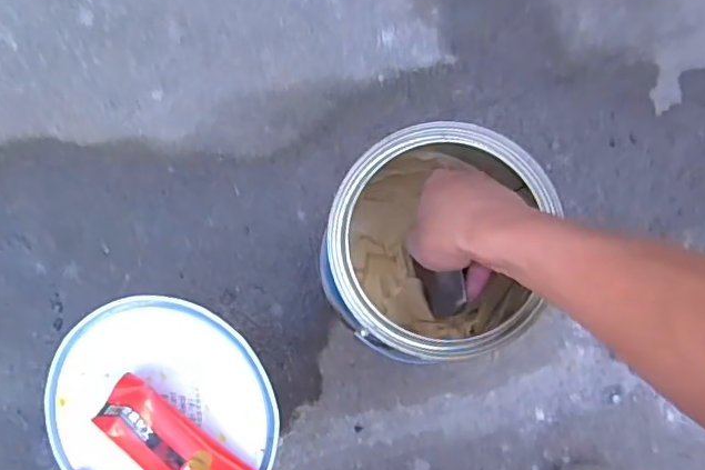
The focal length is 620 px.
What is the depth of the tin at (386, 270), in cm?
48.7
